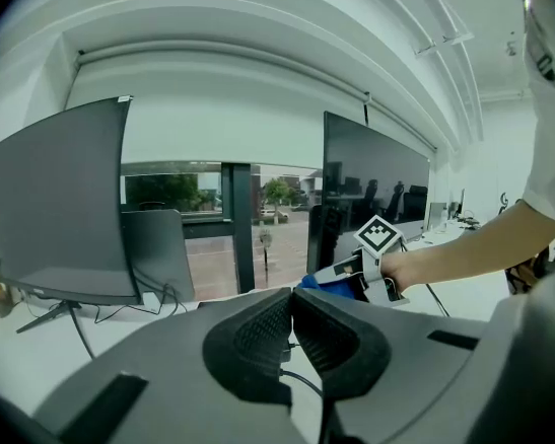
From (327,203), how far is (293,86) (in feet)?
2.44

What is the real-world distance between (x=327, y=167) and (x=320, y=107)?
0.68 m

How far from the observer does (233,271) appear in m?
0.76

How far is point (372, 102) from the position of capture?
2.667 ft

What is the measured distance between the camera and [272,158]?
66.5cm

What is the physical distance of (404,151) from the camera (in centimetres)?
38.7

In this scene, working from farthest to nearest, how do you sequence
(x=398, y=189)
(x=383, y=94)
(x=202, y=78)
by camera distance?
(x=383, y=94) → (x=202, y=78) → (x=398, y=189)

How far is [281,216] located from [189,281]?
563 millimetres

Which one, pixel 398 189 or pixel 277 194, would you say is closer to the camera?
pixel 398 189

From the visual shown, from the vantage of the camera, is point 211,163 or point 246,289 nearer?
point 211,163

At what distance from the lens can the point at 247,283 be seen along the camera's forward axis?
29.79 inches

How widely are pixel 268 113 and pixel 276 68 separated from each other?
29.0 cm

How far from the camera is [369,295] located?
0.735ft

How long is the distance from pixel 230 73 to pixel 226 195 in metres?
0.58

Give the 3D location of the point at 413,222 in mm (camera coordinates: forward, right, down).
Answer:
(490, 549, 11)

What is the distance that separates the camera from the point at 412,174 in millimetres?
430

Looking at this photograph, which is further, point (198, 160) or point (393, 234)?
point (198, 160)

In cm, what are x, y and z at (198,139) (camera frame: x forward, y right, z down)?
(54.1, -32.8, -33.1)

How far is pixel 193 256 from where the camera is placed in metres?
0.69

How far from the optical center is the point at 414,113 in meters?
0.84

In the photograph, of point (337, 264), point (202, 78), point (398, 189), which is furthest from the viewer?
point (202, 78)

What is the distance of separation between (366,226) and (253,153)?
1.828 ft

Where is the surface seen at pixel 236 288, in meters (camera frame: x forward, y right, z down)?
(0.780, -0.217, 0.354)
